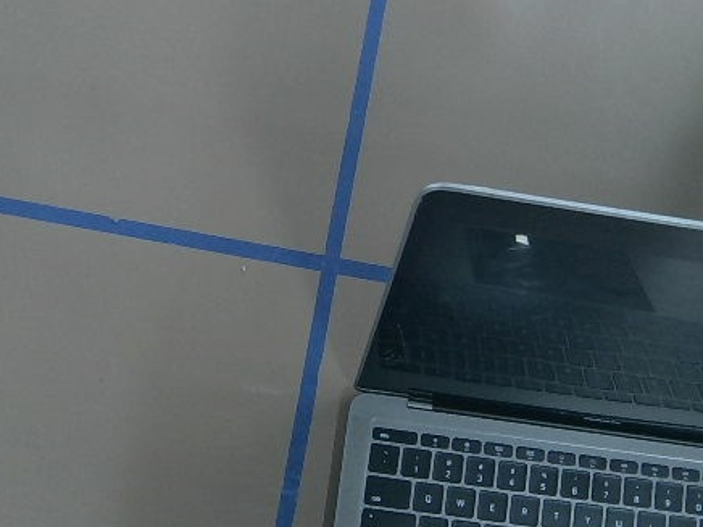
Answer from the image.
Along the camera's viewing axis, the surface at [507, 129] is 0.474 m out.
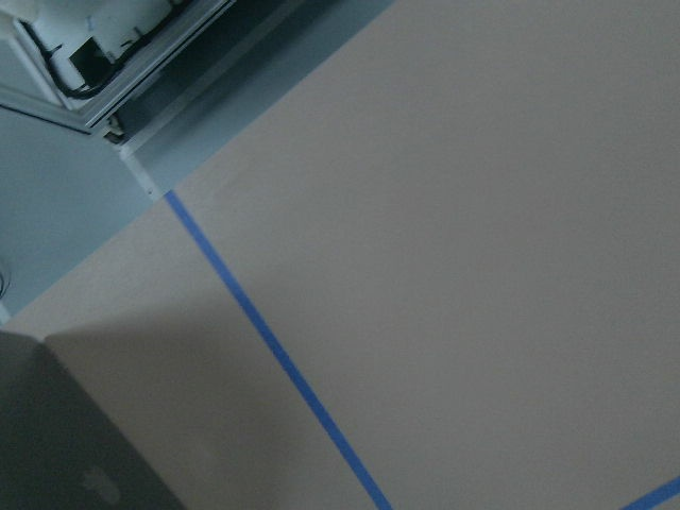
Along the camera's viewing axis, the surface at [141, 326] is 0.429 m out.
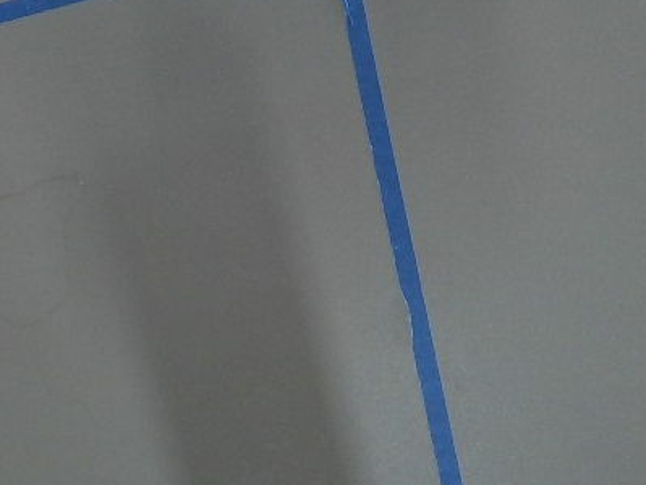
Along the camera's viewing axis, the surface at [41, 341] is 0.389 m out.
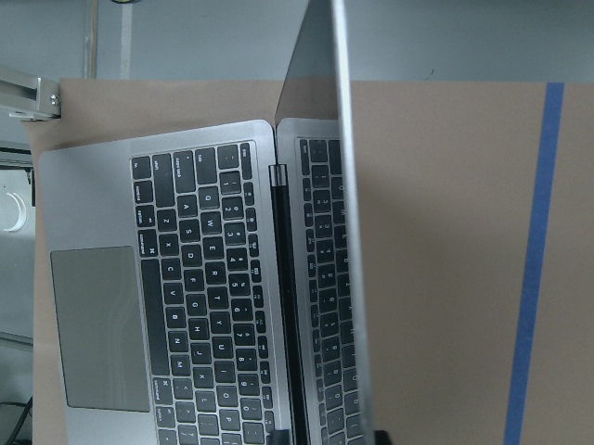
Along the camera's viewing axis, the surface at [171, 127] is 0.334 m out.
